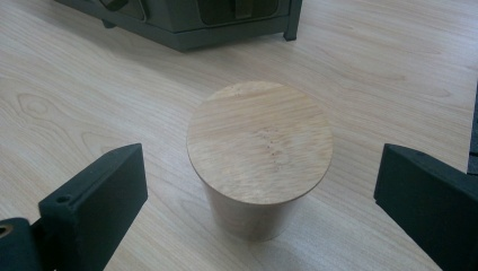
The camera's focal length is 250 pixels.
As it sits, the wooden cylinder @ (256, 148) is 8.6 cm tall.
